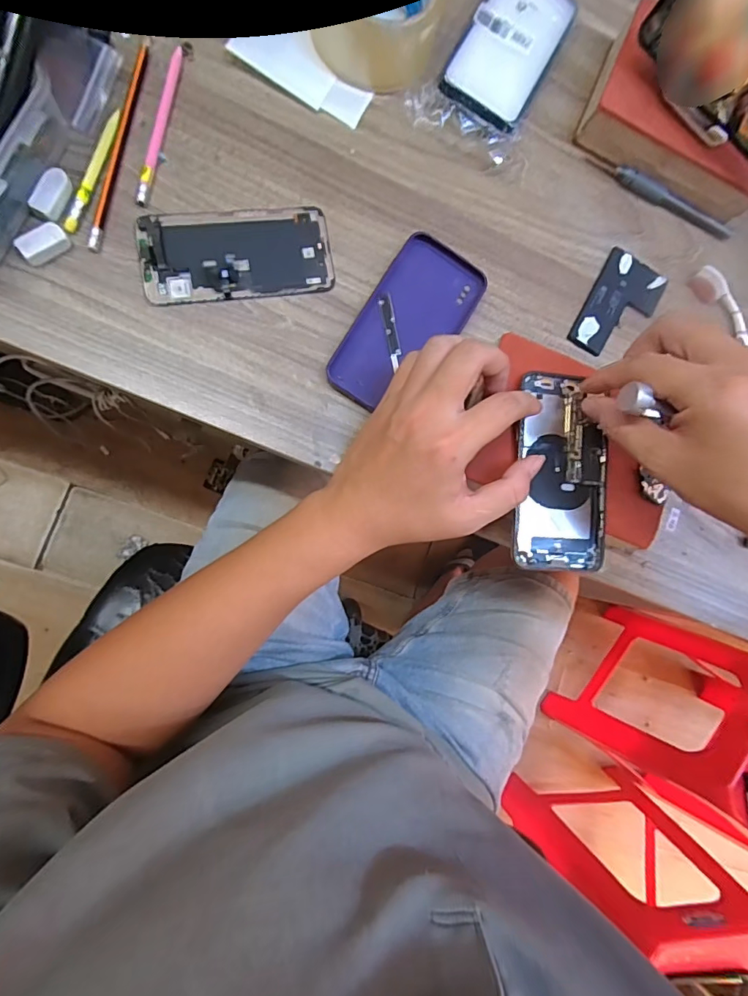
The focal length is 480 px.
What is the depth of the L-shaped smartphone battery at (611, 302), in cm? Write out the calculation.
Opposite edges: (642, 262), (594, 357)
Physical size parallel to the image plane ≈ 9.2 cm
Size in the image = sqrt((642 - 594)^2 + (357 - 262)^2) = 106 px
Distance = focal length * physical size / size in the image = 480 * 9.2 / 106 = 41.7 cm
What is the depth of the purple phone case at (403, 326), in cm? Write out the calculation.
Opposite edges: (455, 252), (354, 402)
Physical size parallel to the image plane ≈ 14.3 cm
Size in the image = sqrt((455 - 354)^2 + (402 - 252)^2) = 181 px
Distance = focal length * physical size / size in the image = 480 * 14.3 / 181 = 37.9 cm
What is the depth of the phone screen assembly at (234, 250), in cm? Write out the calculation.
Opposite edges: (139, 261), (330, 248)
Physical size parallel to the image plane ≈ 14.4 cm
Size in the image = sqrt((330 - 139)^2 + (261 - 248)^2) = 191 px
Distance = focal length * physical size / size in the image = 480 * 14.4 / 191 = 36.2 cm
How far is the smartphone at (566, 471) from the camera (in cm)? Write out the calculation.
Opposite edges: (564, 375), (557, 570)
Physical size parallel to the image plane ≈ 14.2 cm
Size in the image = sqrt((564 - 557)^2 + (570 - 375)^2) = 195 px
Distance = focal length * physical size / size in the image = 480 * 14.2 / 195 = 35.0 cm
